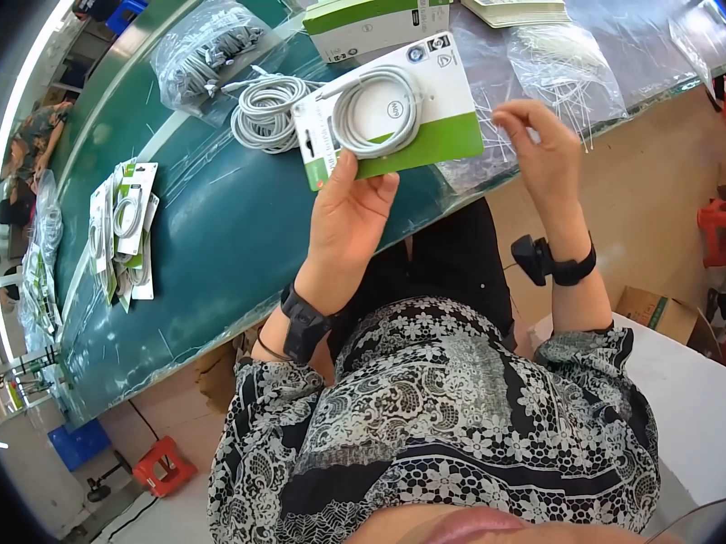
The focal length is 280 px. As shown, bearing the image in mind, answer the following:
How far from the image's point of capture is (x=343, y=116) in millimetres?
216

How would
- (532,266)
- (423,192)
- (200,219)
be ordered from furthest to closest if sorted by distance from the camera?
(200,219)
(423,192)
(532,266)

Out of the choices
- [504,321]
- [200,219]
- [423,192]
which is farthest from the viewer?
[504,321]

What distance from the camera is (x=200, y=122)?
38.4cm

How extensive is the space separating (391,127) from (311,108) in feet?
0.31

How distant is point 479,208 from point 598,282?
323mm

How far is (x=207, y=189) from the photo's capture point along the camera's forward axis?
0.40 metres

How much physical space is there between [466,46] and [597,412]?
1.582 ft

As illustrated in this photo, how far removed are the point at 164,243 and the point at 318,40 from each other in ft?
1.43

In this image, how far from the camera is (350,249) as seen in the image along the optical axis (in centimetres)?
26.8

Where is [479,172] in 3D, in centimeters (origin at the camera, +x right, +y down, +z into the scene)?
(14.8, -12.8, 31.9)

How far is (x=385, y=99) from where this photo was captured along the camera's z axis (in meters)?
0.19

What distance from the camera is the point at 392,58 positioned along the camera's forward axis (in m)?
0.17

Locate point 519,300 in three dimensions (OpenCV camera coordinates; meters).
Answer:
(0.656, 0.125, 1.038)

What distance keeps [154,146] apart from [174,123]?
70 mm

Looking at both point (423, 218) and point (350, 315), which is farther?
point (350, 315)

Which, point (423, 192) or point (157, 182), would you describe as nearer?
point (423, 192)

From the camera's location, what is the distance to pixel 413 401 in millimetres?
226

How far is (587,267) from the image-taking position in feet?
0.75

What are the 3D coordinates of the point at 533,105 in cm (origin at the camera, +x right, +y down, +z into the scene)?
(14.5, -14.3, 17.4)

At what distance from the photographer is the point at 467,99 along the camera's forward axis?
15.7 centimetres

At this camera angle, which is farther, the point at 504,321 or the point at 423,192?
the point at 504,321

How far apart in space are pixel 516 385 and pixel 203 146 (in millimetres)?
553
